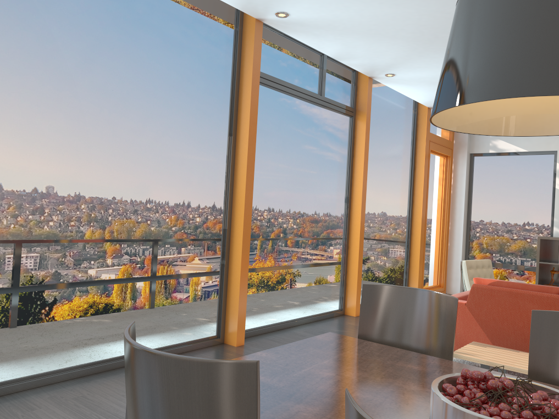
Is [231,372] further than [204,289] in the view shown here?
No

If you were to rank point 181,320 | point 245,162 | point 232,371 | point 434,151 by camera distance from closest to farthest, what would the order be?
point 232,371
point 181,320
point 245,162
point 434,151

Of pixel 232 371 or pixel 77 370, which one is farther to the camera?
pixel 77 370

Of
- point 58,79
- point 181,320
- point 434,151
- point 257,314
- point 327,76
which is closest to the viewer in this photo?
point 58,79

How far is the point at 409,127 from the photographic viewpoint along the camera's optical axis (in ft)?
25.7

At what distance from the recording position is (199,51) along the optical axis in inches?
173

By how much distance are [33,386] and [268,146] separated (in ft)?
10.0

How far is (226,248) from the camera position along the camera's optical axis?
4716 mm

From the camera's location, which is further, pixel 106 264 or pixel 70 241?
pixel 106 264

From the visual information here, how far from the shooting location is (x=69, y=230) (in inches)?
139

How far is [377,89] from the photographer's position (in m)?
6.97

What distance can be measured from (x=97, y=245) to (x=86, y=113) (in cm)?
98

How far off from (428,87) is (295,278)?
3.30m

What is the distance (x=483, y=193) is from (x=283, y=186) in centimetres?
492

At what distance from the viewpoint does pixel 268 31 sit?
16.8ft

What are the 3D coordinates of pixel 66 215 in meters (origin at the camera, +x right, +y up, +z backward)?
(-1.53, -0.04, -3.50)

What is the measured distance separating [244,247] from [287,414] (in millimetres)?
3284

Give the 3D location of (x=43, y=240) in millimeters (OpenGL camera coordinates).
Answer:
(-1635, -217, -3381)

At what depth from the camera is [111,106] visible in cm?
374

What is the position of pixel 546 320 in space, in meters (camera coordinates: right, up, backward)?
(1.07, -0.45, -1.95)

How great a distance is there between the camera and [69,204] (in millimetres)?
3514

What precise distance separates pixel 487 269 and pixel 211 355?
13.1 ft

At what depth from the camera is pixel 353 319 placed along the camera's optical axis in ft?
20.3
